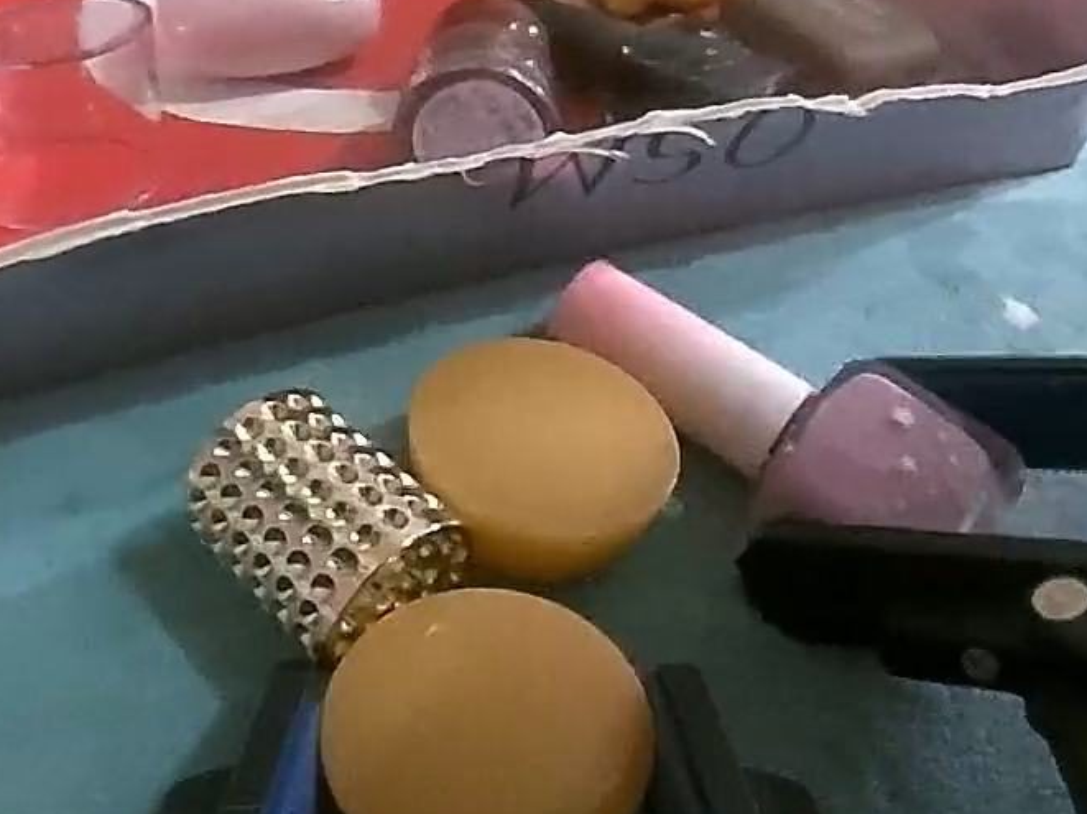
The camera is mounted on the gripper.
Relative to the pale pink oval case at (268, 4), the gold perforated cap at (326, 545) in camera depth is closer.
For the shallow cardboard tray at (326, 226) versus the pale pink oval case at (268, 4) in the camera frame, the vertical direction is down.
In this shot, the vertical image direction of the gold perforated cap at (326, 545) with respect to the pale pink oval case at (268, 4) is down.
